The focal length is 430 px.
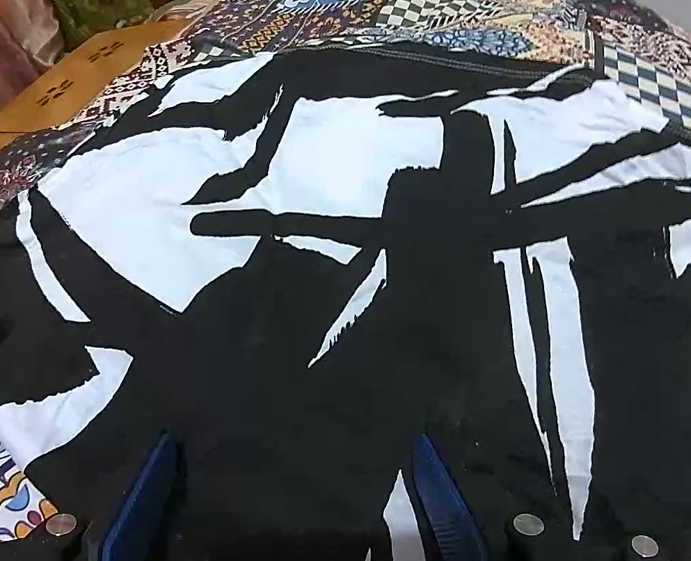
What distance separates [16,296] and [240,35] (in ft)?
1.50

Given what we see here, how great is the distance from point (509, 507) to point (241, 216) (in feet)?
0.43

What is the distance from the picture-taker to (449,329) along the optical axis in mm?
126

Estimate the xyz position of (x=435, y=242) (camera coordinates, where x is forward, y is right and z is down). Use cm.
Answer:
(14.2, 3.0, -1.3)

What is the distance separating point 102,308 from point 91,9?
1.69 metres

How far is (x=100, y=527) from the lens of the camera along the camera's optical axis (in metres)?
0.06

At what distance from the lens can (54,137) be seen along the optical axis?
1.082ft

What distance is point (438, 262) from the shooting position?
0.14 m

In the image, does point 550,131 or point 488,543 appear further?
point 550,131

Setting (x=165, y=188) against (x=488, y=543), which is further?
(x=165, y=188)

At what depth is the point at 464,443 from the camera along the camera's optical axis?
0.350ft

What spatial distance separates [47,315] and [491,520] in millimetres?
155

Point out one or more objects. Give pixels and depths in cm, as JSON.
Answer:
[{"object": "black-and-white printed garment", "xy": [374, 305], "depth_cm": 13.1}]

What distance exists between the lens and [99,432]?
0.10 m

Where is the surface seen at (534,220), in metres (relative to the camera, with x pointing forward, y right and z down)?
(0.146, 0.069, -0.023)

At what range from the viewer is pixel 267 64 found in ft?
0.75

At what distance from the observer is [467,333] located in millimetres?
125

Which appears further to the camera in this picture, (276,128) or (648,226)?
(276,128)
